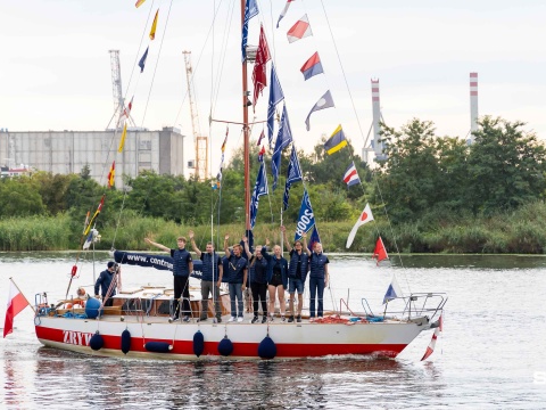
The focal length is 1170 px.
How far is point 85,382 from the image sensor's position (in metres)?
31.0

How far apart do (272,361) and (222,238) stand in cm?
4617

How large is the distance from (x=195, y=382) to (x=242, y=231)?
42236mm

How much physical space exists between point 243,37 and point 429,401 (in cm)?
1192

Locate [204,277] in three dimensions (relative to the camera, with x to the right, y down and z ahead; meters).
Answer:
(-1.91, 2.00, 32.46)

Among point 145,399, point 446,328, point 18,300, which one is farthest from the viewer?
point 446,328

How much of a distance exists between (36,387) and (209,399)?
5187 millimetres

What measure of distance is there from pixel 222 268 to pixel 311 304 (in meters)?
2.72

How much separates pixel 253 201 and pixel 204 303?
10.5 ft

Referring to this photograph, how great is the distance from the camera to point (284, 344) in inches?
1253

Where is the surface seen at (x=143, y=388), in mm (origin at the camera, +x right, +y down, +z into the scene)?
(-3268, 4652, 29698)

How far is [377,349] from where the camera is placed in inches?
1272

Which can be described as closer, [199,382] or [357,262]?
[199,382]

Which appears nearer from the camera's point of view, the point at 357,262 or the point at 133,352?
the point at 133,352

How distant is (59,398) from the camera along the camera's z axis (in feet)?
94.9

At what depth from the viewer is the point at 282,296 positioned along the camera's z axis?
107ft

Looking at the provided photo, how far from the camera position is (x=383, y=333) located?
3209cm

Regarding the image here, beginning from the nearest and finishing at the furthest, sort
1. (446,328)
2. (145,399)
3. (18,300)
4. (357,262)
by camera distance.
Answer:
(145,399) < (18,300) < (446,328) < (357,262)

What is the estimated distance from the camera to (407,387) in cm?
2996

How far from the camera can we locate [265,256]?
1270 inches

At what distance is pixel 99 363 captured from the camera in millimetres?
33725

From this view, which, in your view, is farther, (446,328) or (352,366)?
(446,328)

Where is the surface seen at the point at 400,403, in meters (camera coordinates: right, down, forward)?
(3.05, 4.73, 27.79)
